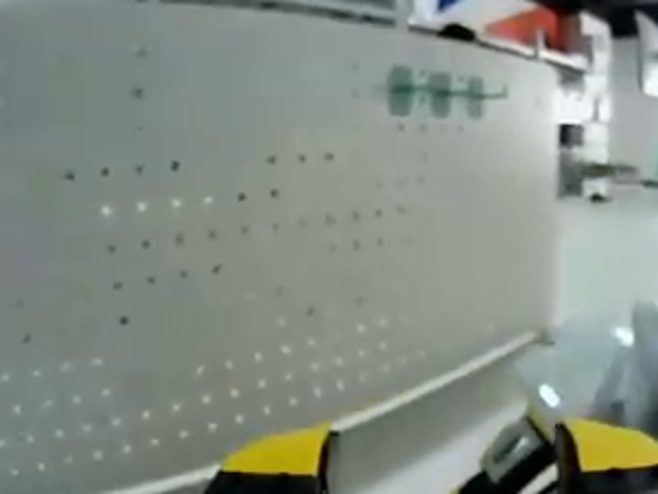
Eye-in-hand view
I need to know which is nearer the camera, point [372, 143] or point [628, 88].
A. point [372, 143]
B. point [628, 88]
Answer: A. point [372, 143]
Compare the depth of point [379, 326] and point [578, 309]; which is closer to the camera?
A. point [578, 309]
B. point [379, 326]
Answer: B. point [379, 326]
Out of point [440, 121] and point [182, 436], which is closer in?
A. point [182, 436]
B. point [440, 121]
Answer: A. point [182, 436]
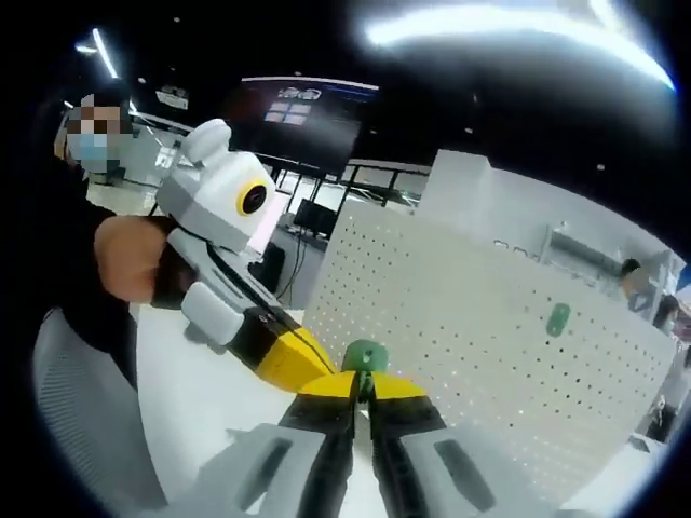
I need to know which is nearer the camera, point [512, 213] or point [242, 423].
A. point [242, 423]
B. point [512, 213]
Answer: A. point [242, 423]
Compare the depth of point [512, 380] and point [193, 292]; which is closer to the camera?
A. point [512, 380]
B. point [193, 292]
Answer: B. point [193, 292]
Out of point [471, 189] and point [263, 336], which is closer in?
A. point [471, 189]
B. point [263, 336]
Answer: B. point [263, 336]
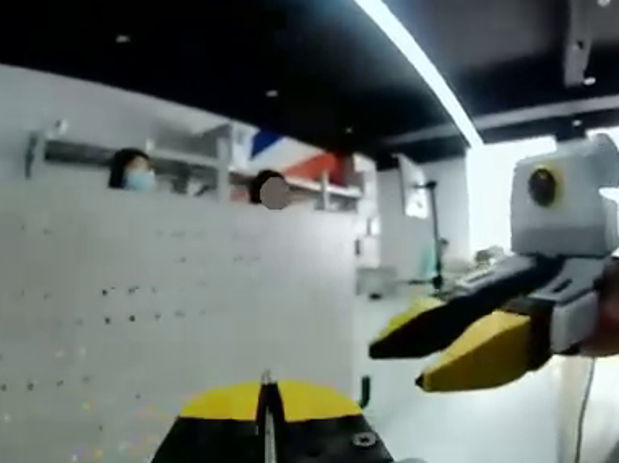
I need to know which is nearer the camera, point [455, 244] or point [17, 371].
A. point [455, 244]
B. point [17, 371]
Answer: B. point [17, 371]
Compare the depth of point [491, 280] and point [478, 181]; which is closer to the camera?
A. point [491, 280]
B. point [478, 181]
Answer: A. point [491, 280]
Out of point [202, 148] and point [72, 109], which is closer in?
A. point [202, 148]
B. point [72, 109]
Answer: B. point [72, 109]
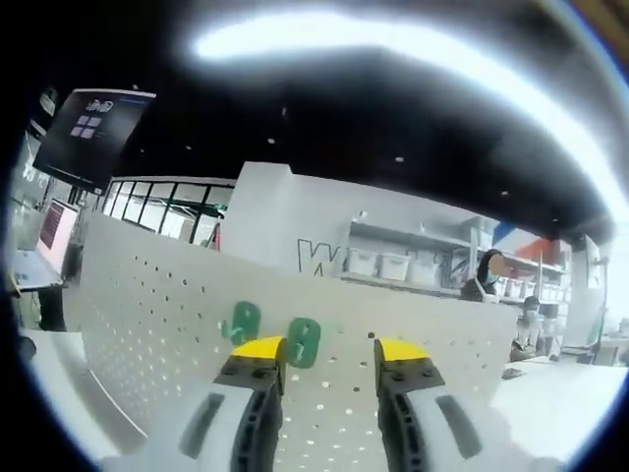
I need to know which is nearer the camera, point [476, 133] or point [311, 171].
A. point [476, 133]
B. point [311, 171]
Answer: A. point [476, 133]
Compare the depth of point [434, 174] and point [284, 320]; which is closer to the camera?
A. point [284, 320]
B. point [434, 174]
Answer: A. point [284, 320]
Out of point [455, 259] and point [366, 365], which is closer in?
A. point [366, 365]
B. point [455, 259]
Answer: A. point [366, 365]
